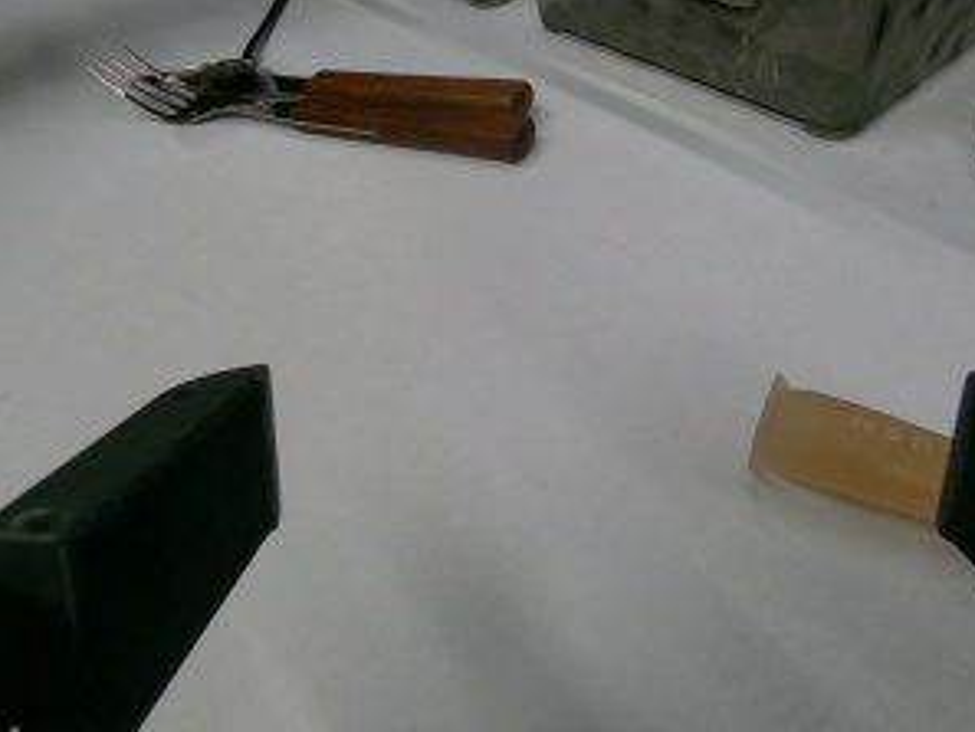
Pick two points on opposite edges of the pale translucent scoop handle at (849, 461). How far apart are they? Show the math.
Actual size ≈ 1.8 cm
Edge pixels: (838, 495), (868, 409)
Size in pixels = √((868 − 838)² + (495 − 409)²) = 91 px
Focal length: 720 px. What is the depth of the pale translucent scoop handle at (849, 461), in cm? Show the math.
Depth = focal length × actual size ÷ size in pixels = 720 × 1.8 ÷ 91 = 14.2 cm
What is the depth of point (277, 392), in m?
0.186
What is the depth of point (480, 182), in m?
0.234
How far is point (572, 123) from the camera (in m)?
0.250
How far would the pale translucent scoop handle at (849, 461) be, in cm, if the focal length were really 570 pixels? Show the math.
Depth = focal length × actual size ÷ size in pixels = 570 × 1.8 ÷ 91 = 11.3 cm
